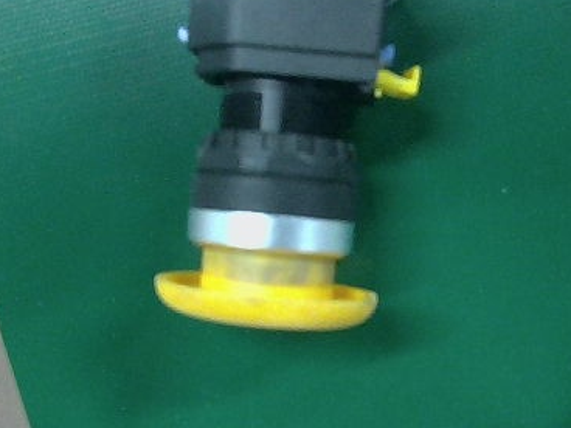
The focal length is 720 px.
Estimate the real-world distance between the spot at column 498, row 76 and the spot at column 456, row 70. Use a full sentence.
The distance separating the spot at column 498, row 76 and the spot at column 456, row 70 is roughly 8 millimetres.
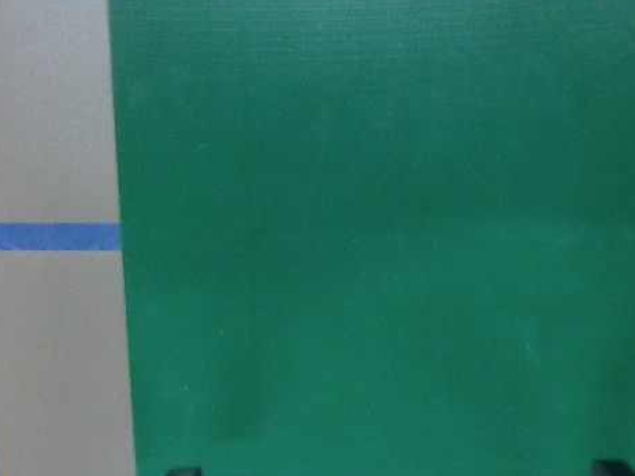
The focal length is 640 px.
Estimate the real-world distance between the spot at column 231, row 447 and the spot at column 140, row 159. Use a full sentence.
The distance separating the spot at column 231, row 447 and the spot at column 140, row 159 is roughly 76 millimetres.
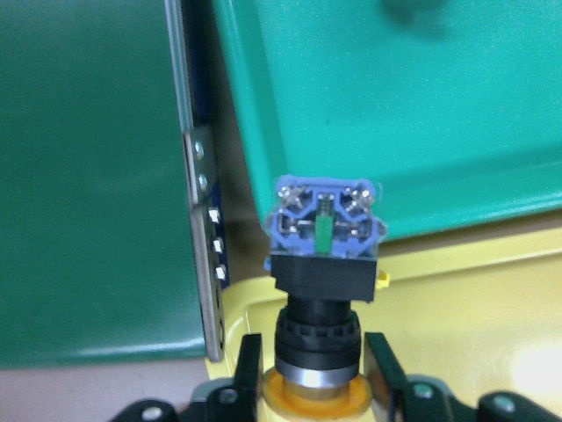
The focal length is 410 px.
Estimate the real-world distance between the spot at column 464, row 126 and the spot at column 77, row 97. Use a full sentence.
The distance separating the spot at column 464, row 126 and the spot at column 77, row 97 is roughly 202 millimetres.
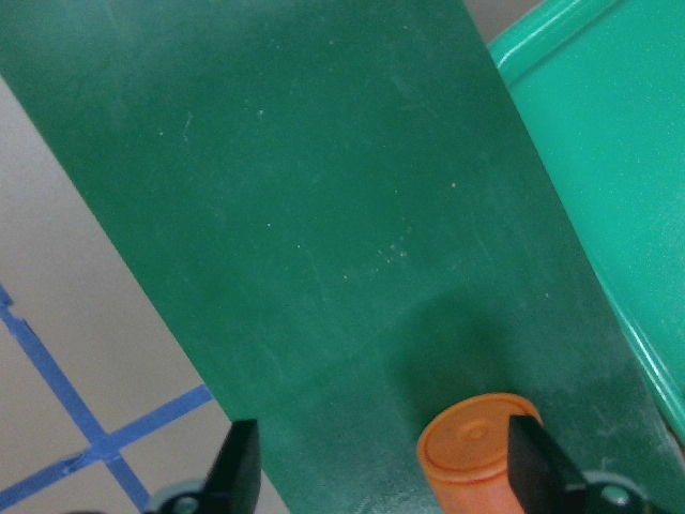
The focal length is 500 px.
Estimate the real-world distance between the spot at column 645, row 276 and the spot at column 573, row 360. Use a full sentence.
The distance separating the spot at column 645, row 276 and the spot at column 573, row 360 is roughly 100 millimetres.
